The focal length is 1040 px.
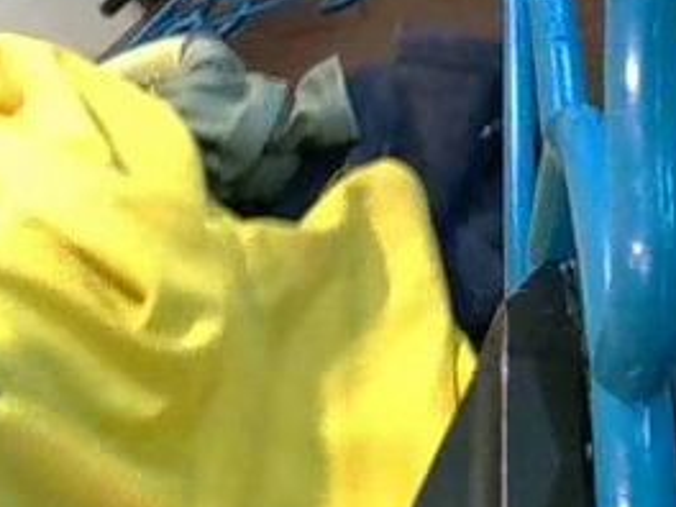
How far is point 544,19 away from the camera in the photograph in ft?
0.355

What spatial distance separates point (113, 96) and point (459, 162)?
0.399 feet

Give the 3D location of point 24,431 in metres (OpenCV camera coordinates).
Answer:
(-0.069, 0.039, 0.251)

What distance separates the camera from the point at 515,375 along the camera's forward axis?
0.271 feet

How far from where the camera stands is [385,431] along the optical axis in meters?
0.280

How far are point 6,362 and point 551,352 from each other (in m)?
0.220

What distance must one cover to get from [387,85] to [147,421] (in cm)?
19.0

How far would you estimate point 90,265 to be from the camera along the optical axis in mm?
296

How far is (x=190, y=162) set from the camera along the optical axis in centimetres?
35.6

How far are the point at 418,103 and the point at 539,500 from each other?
0.335m

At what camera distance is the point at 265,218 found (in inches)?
16.04

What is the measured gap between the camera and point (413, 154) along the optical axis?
1.269 ft

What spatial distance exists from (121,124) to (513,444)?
0.303 m

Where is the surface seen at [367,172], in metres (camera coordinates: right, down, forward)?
(0.010, -0.027, 0.351)

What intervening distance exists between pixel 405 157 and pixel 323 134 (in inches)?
1.44

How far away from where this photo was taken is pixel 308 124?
40.6 centimetres

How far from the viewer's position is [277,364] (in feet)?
0.973

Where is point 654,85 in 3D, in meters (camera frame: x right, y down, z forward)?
(0.022, -0.012, 0.070)
